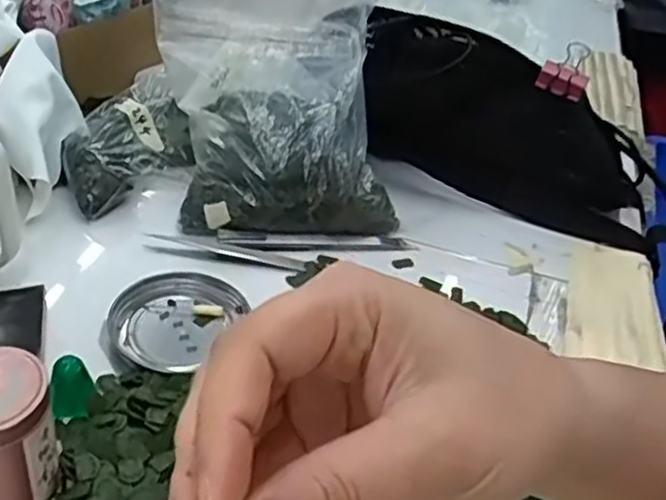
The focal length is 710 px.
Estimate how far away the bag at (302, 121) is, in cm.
49.5
